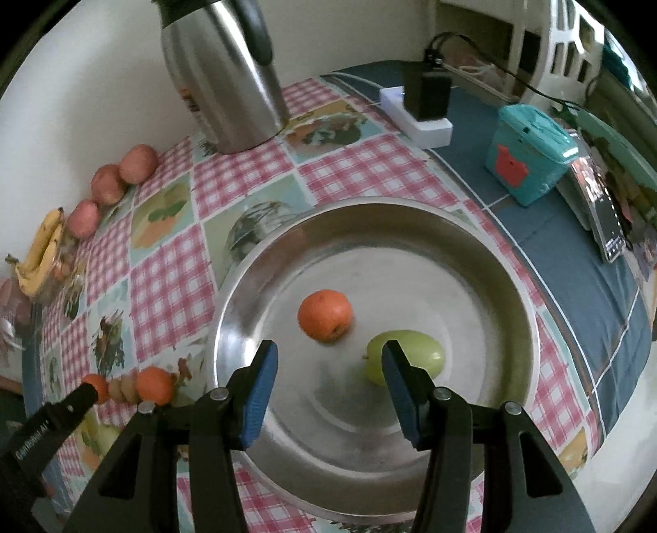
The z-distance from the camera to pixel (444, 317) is 17.3 centimetres.
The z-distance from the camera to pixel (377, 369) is 14.3 centimetres.
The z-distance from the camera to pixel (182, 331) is 20.5 centimetres.
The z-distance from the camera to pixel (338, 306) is 16.5 centimetres.
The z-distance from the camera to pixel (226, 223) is 24.2 centimetres.
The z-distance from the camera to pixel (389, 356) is 10.5 centimetres.
